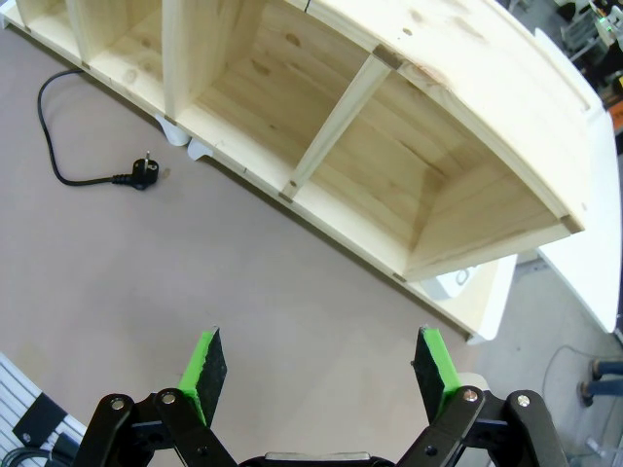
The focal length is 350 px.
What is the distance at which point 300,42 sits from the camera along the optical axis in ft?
1.429

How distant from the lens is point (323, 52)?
43.4 cm

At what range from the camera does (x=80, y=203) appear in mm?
409

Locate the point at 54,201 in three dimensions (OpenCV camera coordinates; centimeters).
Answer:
(-36.5, -5.5, 39.7)

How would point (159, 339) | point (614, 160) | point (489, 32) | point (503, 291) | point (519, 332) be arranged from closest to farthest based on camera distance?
point (489, 32) < point (159, 339) < point (503, 291) < point (614, 160) < point (519, 332)

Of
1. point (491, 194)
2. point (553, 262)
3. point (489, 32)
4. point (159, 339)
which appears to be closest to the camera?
point (489, 32)

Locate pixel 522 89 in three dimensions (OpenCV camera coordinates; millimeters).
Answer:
(170, -125, 238)

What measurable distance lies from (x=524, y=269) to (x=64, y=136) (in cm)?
116.4

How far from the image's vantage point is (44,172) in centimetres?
39.9

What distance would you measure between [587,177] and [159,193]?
1.643ft

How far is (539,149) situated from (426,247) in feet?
0.791

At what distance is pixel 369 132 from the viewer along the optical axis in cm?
50.4

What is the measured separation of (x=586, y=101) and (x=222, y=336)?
527mm

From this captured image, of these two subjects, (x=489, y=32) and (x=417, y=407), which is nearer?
(x=489, y=32)

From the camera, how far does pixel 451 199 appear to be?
46.9 centimetres

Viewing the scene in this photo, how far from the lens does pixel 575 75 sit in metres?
1.165

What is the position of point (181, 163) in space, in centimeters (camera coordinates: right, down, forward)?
(-19.2, -11.0, 47.0)

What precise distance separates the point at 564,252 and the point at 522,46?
2.265 feet

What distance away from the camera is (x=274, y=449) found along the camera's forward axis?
1.359 ft

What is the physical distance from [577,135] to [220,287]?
0.447m

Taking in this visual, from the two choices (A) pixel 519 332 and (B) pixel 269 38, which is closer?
(B) pixel 269 38

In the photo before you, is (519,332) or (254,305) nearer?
(254,305)

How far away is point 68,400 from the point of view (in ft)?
1.122
